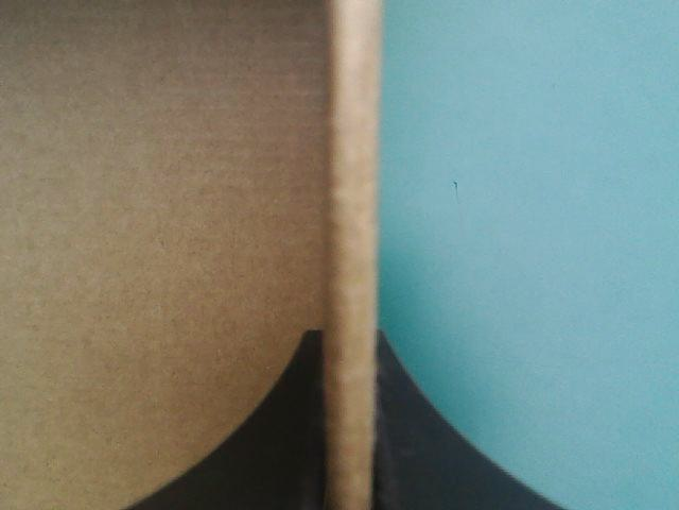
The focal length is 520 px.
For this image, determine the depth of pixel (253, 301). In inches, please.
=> 6.0
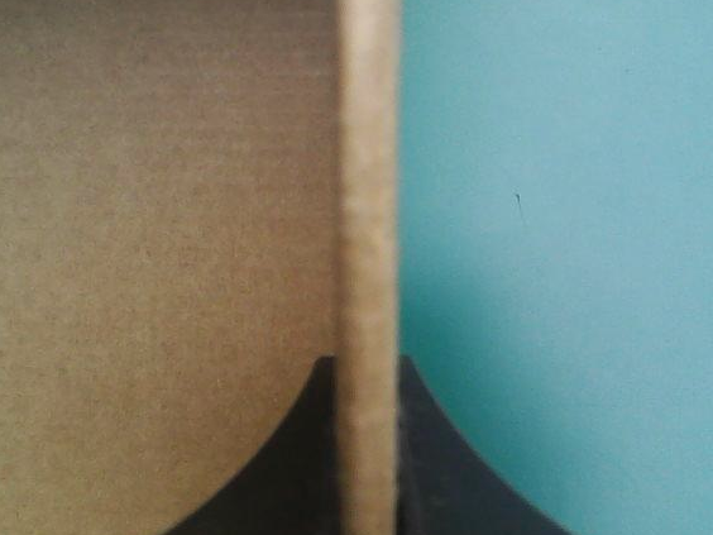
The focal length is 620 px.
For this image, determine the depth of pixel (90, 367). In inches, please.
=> 6.0
